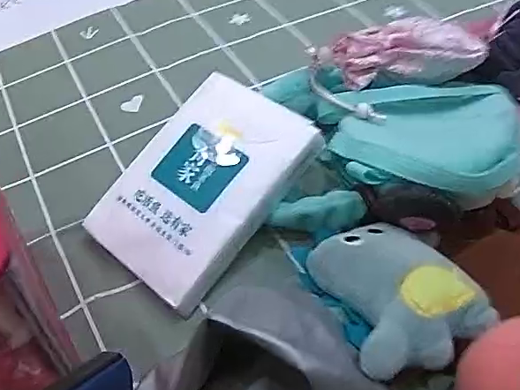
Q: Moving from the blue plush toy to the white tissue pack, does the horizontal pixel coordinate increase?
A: No
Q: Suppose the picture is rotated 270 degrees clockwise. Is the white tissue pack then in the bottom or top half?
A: Bottom
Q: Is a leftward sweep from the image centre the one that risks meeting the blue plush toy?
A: No
